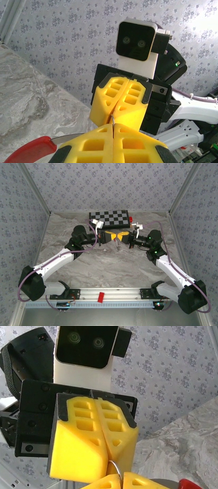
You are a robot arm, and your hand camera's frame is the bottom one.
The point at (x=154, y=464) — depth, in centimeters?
61.5 cm or so.
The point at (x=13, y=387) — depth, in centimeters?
24.7 cm or so.
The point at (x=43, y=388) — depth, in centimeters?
15.9 cm or so.
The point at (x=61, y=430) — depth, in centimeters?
11.1 cm or so.
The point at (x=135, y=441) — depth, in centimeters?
12.5 cm or so.
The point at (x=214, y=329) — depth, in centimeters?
75.4 cm or so.
